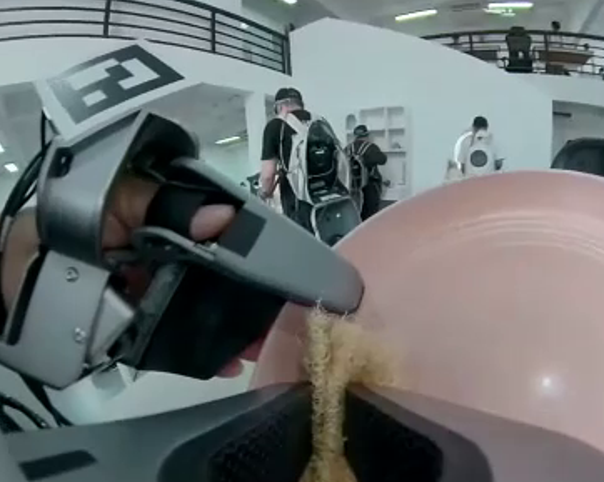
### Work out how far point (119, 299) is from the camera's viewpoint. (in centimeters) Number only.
10.4

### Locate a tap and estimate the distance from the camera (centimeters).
not visible

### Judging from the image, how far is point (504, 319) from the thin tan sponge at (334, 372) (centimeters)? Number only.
10.0

